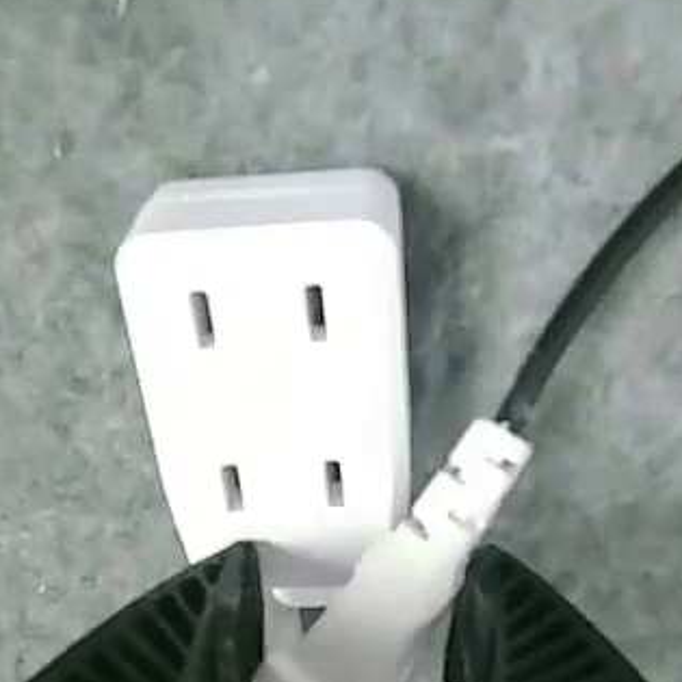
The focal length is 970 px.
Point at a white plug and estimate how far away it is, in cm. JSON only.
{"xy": [263, 284], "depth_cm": 9.7}
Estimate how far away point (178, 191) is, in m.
0.107
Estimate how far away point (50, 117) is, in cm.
11.2
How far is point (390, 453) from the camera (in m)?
0.108
